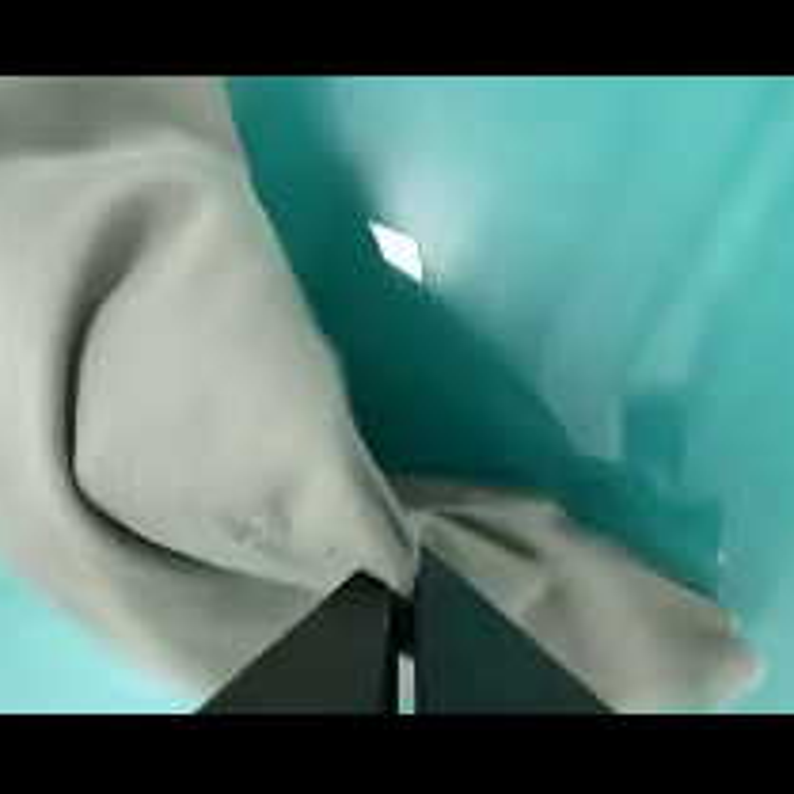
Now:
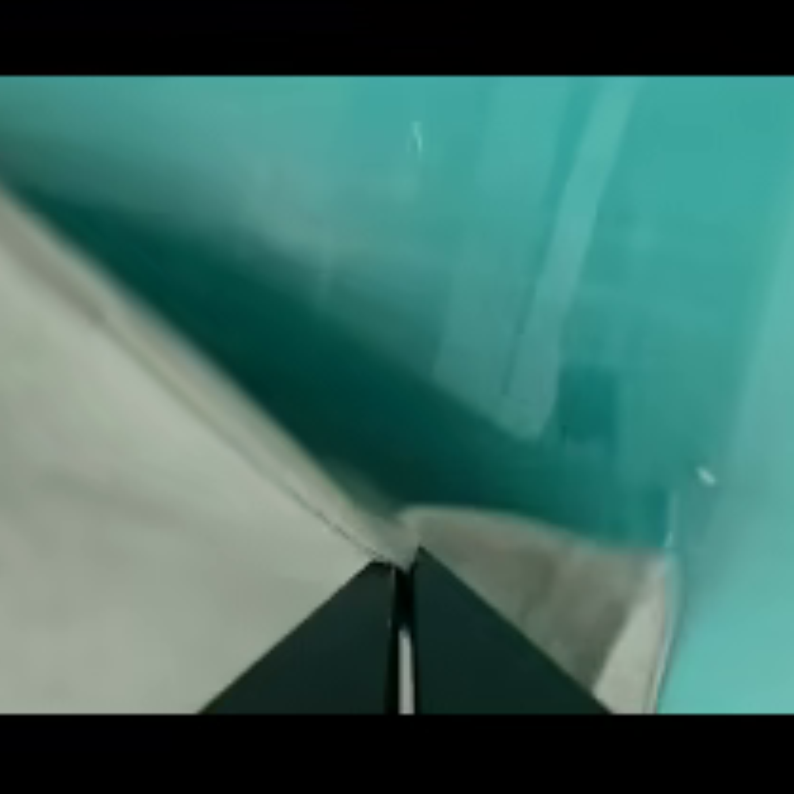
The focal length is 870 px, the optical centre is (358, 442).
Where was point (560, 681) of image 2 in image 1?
on the gripper
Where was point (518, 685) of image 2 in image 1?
on the gripper
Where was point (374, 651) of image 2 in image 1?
on the gripper
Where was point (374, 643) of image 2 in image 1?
on the gripper
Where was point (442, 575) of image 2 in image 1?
on the gripper
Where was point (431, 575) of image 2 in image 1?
on the gripper
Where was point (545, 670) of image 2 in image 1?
on the gripper
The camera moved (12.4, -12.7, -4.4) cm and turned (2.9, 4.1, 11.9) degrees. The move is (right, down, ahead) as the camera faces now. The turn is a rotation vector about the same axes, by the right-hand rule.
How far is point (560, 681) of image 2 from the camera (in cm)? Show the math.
Same point in image 1: it moves with the camera, so can't triangulate
Depth ≈ 10.8 cm
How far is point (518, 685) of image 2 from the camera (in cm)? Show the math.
Same point in image 1: it moves with the camera, so can't triangulate
Depth ≈ 10.9 cm
